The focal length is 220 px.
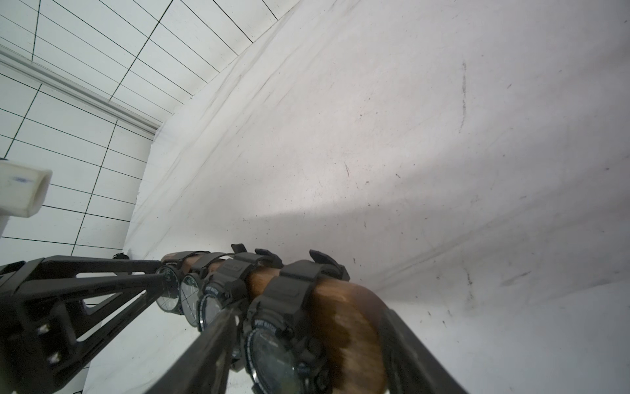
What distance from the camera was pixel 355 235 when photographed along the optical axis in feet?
0.687

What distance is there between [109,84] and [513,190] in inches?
35.24

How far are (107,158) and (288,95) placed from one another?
0.686 meters

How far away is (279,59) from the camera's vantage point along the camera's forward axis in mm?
388

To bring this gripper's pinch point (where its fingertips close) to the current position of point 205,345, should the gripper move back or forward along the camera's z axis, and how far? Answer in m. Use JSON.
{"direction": "back", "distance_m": 0.024}

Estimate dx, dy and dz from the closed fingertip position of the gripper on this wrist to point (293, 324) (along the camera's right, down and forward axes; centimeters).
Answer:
(-0.7, 0.6, 0.9)

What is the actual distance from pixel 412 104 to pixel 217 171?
1.112 feet

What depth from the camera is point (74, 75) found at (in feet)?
1.973

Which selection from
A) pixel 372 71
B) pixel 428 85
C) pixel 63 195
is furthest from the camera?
pixel 63 195

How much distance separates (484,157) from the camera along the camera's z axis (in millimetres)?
164

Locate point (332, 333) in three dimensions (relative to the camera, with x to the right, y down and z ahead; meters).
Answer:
(0.013, 0.063, 0.108)

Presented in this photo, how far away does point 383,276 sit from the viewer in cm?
18.4

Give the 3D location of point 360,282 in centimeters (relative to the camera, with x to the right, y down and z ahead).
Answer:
(4.7, 7.1, 19.4)

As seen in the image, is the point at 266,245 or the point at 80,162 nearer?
the point at 266,245

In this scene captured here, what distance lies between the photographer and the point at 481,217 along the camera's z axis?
0.155 m

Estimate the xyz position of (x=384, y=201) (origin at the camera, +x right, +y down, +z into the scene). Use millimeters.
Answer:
(71, 4, 201)

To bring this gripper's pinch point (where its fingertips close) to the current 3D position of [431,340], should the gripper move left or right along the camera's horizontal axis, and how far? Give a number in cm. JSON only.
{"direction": "right", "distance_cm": 8.7}

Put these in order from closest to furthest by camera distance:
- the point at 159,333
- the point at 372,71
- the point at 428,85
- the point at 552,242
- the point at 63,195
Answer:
the point at 552,242
the point at 428,85
the point at 372,71
the point at 159,333
the point at 63,195

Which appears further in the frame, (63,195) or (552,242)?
(63,195)

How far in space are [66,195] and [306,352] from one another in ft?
2.752

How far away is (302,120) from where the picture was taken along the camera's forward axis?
0.302m

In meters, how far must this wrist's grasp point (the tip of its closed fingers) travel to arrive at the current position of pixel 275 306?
0.026

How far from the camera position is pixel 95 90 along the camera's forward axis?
64.6 centimetres

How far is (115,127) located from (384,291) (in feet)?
2.978

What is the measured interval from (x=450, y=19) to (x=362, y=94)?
0.098 meters

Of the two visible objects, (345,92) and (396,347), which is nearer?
(396,347)

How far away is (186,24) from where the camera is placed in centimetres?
46.0
